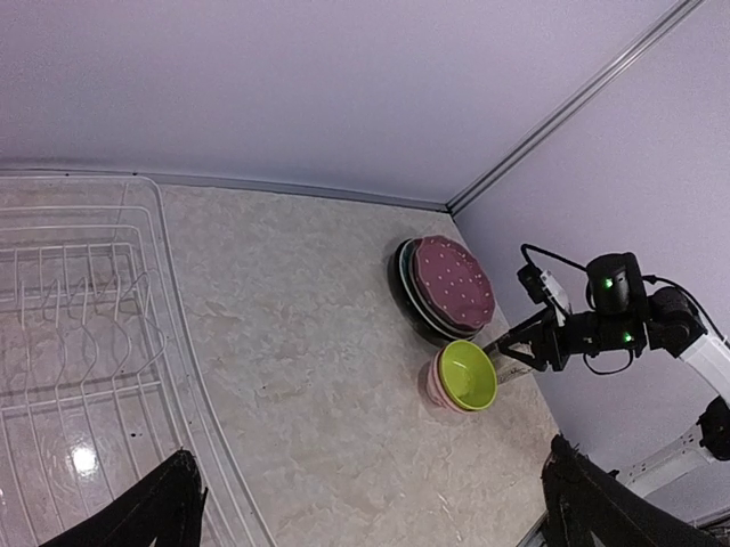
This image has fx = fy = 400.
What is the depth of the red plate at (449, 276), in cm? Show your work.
Real size: about 19.3 cm
Opposite edges: (423, 240), (484, 325)
Size in pixels = sqrt((484 - 423)^2 + (325 - 240)^2) = 105 px
Depth = focal length * real size / size in pixels = 400 * 19.3 / 105 = 73.5 cm
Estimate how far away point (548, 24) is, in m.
0.552
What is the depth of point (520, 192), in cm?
93.7
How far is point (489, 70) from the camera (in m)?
0.623
